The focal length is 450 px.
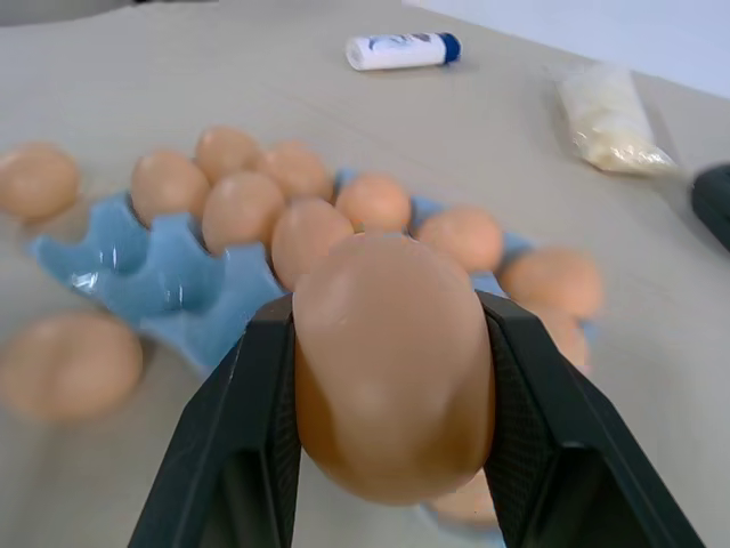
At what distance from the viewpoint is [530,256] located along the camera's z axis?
0.701 feet

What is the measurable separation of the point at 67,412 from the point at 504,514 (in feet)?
0.550

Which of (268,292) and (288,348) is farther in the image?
(268,292)

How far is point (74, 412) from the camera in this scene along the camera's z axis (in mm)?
171

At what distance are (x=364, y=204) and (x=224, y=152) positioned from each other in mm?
98

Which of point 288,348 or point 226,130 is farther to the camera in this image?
point 226,130

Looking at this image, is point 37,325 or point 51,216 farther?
point 51,216

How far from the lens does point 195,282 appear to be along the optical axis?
0.699 ft

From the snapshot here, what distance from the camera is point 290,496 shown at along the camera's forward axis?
68 mm

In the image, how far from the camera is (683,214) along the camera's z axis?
32.2 centimetres

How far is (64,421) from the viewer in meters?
0.180

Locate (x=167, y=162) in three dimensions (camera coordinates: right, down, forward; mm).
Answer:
(-103, -59, 241)

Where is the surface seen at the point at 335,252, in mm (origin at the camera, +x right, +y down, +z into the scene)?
(-4, -4, 84)

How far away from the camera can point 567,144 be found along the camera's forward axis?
1.285 ft

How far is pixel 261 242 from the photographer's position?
216 millimetres

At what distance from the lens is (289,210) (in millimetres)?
211

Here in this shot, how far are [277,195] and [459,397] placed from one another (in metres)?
0.178

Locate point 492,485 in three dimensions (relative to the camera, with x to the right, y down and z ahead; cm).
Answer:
(2.2, 3.6, 7.4)

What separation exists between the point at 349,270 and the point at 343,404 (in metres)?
0.022

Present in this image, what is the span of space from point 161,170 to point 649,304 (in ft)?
0.912

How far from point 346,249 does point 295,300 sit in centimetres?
1.3

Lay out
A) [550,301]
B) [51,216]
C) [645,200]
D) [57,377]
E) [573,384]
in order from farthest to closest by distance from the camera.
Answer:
1. [645,200]
2. [51,216]
3. [550,301]
4. [57,377]
5. [573,384]

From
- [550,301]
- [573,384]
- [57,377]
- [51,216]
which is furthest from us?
[51,216]
